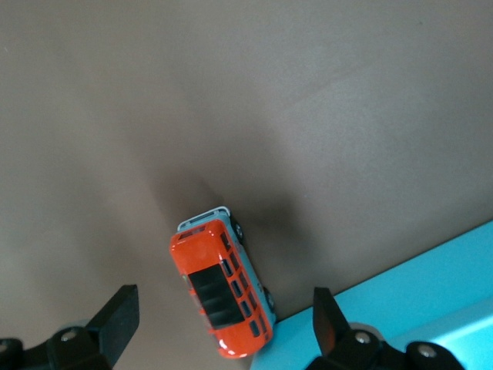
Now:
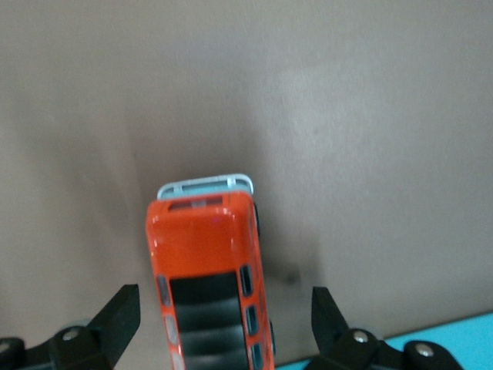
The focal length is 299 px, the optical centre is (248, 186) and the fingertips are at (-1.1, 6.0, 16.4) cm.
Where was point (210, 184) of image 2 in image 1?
[205, 216]
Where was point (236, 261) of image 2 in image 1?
[218, 259]
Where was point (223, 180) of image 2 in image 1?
[212, 212]
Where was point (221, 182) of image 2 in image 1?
[210, 213]
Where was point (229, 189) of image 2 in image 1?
[214, 216]
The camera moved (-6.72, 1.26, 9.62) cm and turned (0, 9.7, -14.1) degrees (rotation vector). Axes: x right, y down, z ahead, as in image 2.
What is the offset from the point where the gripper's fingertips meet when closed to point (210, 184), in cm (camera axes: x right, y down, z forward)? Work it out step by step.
Match in image 1: (205, 216)
Lens distortion: small
Corrected for the turn = (205, 216) rotated by (0, -9.7, 14.1) degrees = (146, 199)
Disparity in x = 146 − 210 = -64 px
Pixels from centre = 146 − 248 = -102 px
Depth = (focal length × move right − pixels from centre × move ahead) ÷ disparity = (299 × (-6.72) − (-102) × 9.62) ÷ (-64) = (-2009.28 − (-981.24)) ÷ (-64) = -1028.04 ÷ (-64) = 16.1 cm
Right of the camera = (x − centre x) × depth ÷ focal length = (210 − 248) × 16.1 ÷ 299 = -2.0 cm
Down from the camera = (y − centre y) × depth ÷ focal length = (184 − 186) × 16.1 ÷ 299 = -0.1 cm
From the fingertips = (right, down, depth) − fingertips = (-2.0, -0.1, 16.1) − (-1.1, 6.0, 16.4) = (-0.9, -6.1, -0.3) cm
Would closing now pinch that exact spot? no
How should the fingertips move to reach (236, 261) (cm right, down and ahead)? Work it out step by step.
Match in image 1: (218, 259)
Lens distortion: small
Corrected for the turn = (218, 259) rotated by (0, -9.7, 14.1) degrees = (148, 245)
Disparity in x = 148 − 236 = -88 px
Pixels from centre = 148 − 248 = -100 px
Depth = (focal length × move right − pixels from centre × move ahead) ÷ disparity = (299 × (-6.72) − (-100) × 9.62) ÷ (-88) = (-2009.28 − (-962)) ÷ (-88) = -1047.28 ÷ (-88) = 11.9 cm
Right of the camera = (x − centre x) × depth ÷ focal length = (236 − 248) × 11.9 ÷ 299 = -0.5 cm
Down from the camera = (y − centre y) × depth ÷ focal length = (261 − 186) × 11.9 ÷ 299 = 3.0 cm
From the fingertips = (right, down, depth) − fingertips = (-0.5, 3.0, 11.9) − (-1.1, 6.0, 16.4) = (0.6, -3.0, -4.5) cm
Would closing now pinch that exact spot? no
